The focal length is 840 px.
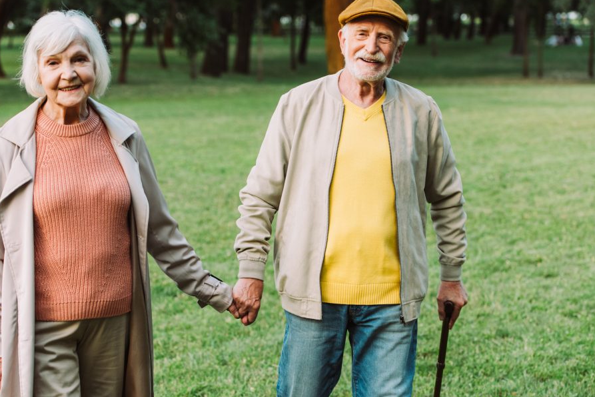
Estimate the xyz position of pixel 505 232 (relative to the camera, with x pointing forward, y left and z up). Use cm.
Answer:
(879, -218, -36)

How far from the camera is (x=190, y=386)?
16.1 feet

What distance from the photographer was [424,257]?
3329 millimetres

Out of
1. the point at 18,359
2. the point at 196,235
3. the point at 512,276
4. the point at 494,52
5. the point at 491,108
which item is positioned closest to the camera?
the point at 18,359

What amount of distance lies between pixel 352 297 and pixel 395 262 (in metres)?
0.21

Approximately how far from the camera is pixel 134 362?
3194 mm

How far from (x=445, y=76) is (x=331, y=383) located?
36.4 m

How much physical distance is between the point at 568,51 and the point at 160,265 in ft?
173

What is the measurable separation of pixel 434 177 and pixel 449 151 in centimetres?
13

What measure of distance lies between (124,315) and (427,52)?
167 ft

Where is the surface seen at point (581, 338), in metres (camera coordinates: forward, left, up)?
(5.67, -1.91, -0.94)

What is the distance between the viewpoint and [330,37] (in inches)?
438

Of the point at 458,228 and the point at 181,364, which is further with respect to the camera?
the point at 181,364

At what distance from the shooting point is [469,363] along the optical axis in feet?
17.4

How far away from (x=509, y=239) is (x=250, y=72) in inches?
1253

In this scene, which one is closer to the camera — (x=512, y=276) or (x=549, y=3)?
(x=512, y=276)

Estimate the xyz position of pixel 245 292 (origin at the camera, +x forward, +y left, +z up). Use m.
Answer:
(3.41, 0.21, -0.38)

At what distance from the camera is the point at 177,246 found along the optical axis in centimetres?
343

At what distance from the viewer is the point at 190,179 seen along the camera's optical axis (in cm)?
1155

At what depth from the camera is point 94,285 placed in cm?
302

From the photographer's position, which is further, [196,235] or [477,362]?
[196,235]

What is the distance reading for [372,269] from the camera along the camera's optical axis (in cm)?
317

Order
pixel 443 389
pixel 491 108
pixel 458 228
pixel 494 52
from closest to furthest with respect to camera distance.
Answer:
pixel 458 228, pixel 443 389, pixel 491 108, pixel 494 52
